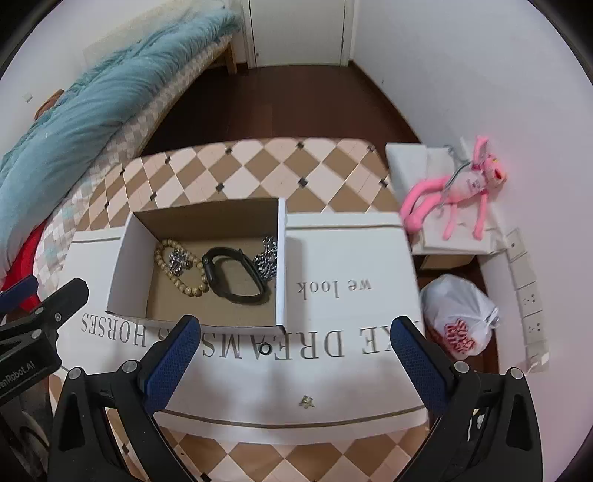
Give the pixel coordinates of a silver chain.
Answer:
(267, 258)

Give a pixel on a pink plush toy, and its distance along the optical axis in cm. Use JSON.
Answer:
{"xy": [456, 189], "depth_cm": 56.7}

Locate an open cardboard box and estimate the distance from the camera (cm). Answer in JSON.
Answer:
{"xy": [122, 267], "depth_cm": 19.4}

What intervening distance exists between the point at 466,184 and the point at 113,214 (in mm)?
890

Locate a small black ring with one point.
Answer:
[265,349]

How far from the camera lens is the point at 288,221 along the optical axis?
0.28m

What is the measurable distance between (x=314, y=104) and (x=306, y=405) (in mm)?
1493

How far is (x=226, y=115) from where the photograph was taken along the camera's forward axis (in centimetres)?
117.7

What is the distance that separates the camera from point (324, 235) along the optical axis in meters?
0.28

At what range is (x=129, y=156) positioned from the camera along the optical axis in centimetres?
44.0

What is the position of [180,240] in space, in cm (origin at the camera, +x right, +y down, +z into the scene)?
(-14.8, -1.5, 27.1)

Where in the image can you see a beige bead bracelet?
(174,274)

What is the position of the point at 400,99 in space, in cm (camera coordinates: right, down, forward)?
(61.3, -88.6, 101.0)

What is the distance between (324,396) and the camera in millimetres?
196

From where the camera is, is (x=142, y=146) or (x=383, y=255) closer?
(x=383, y=255)

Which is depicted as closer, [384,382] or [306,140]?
[384,382]

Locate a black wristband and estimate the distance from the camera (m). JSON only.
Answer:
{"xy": [233, 276], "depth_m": 0.252}

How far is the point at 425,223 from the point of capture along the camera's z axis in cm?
56.3

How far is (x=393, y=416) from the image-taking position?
0.18 metres

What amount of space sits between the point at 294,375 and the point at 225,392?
7.5 centimetres

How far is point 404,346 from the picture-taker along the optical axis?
8.9 centimetres

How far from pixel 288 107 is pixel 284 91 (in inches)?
10.81
